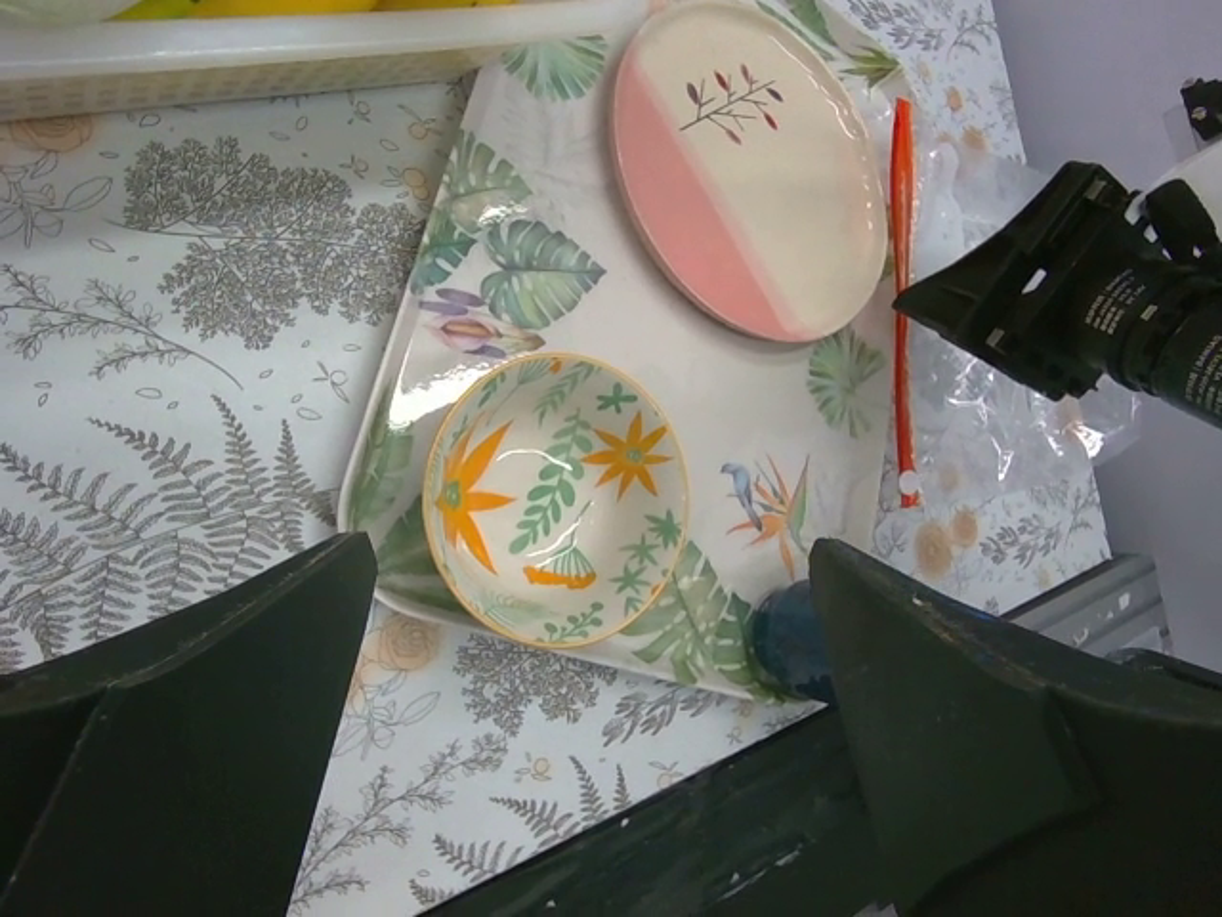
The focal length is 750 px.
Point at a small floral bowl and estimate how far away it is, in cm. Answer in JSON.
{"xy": [554, 476], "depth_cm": 35.5}
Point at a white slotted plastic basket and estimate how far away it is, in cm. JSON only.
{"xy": [111, 65], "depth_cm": 20.5}
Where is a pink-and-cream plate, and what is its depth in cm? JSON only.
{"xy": [745, 157], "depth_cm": 44.1}
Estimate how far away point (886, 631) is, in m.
0.11
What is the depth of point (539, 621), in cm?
31.1
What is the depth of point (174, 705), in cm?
8.1
